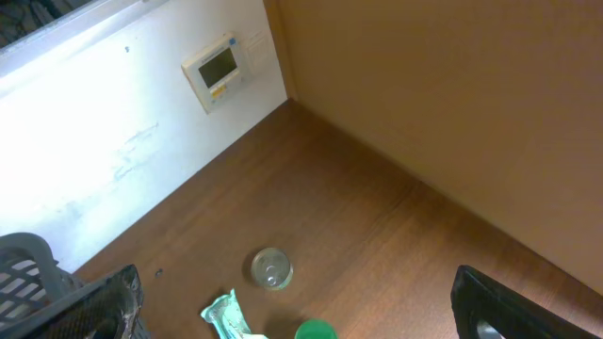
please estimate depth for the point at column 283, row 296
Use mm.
572 mm

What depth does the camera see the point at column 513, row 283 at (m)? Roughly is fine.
0.53 m

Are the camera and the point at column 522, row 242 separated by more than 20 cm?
yes

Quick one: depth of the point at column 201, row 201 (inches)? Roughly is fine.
28 in

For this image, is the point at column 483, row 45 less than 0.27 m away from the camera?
no

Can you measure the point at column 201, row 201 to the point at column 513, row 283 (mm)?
642 mm

